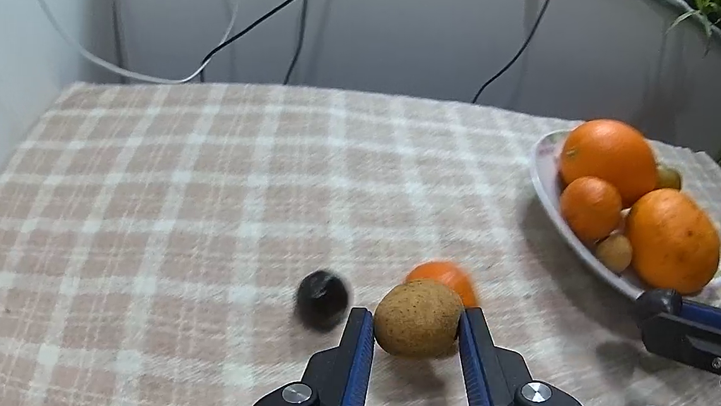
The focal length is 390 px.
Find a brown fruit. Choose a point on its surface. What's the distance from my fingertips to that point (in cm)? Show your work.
Where the fingertips would meet: pixel (416, 319), depth ≈ 13.1 cm
Brown fruit: pixel (418, 313), depth ≈ 11.4 cm
Ahead = object depth − fingertip depth = 11.4 − 13.1 = -1.7 cm
Right of the fingertips ≈ 0.1 cm
Down from the fingertips ≈ -0.6 cm
Total distance = √(ahead² + right² + down²) = √((-1.7)² + 0.1² + (-0.6)²) = 1.8 cm
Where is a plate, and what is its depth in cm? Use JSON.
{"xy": [545, 153], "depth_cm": 26.0}
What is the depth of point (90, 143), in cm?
19.2
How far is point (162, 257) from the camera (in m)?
0.159
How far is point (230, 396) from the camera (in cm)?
12.7
